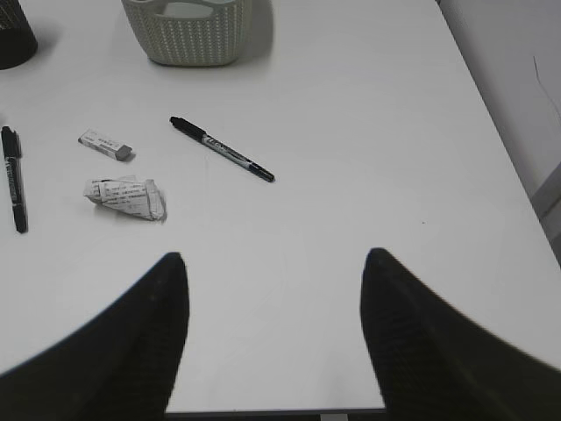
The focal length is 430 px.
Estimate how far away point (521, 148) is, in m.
0.477
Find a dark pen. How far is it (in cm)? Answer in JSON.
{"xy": [181, 124], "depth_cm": 47.0}
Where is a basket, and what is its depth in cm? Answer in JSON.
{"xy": [180, 32], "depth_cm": 48.7}
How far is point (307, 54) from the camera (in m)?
0.568
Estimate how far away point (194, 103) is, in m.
0.504
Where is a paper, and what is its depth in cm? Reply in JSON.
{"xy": [135, 197], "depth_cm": 38.6}
